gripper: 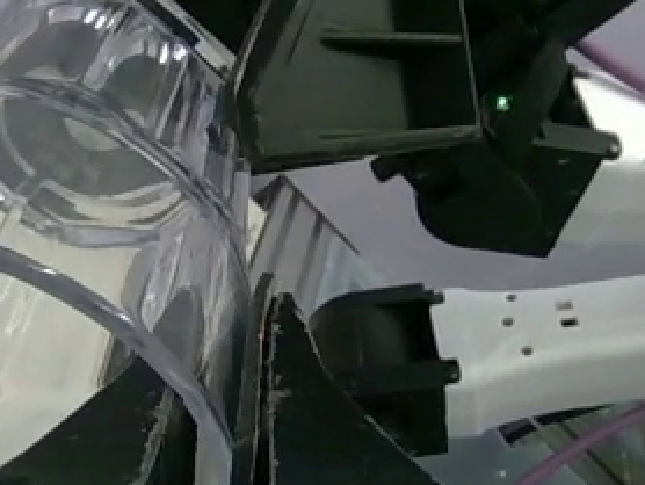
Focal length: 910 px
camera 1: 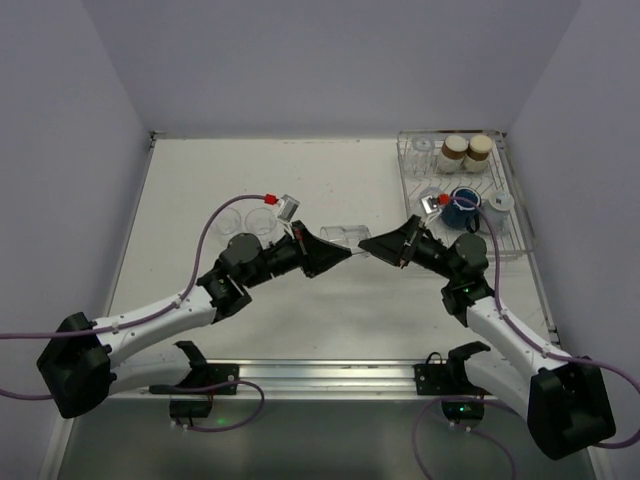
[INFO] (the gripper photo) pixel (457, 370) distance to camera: 17.6 in
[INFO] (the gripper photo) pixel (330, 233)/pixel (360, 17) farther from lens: Pixel (330, 233)
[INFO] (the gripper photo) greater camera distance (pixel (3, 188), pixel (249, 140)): Pixel (249, 140)
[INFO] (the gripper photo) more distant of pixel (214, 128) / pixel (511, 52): Pixel (511, 52)
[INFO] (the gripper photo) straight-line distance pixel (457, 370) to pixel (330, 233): 14.2 in
